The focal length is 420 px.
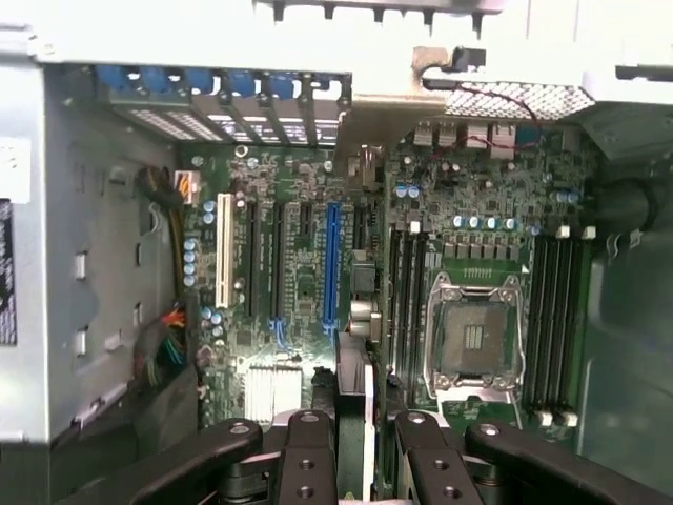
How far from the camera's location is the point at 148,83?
0.20 meters

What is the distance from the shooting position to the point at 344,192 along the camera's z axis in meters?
0.32

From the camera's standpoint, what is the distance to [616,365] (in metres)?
0.30

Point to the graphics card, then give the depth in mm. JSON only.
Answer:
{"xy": [357, 422], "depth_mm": 121}

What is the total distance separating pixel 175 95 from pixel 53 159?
6.4cm

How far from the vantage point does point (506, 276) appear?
0.33 meters

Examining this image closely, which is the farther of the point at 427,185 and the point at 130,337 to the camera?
the point at 427,185

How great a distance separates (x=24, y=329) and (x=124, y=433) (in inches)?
2.87

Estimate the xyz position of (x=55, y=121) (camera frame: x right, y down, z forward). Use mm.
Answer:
(-123, -59, 179)

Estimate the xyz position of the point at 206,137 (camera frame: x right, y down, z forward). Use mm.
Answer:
(-92, -85, 293)

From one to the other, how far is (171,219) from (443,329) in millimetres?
225

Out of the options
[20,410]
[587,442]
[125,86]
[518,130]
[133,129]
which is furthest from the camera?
[587,442]

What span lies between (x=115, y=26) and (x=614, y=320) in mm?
354

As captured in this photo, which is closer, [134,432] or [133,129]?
[134,432]

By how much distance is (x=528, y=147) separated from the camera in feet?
1.04

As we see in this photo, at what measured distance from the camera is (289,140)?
29.5cm

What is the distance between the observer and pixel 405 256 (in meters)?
0.32

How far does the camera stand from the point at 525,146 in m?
0.32
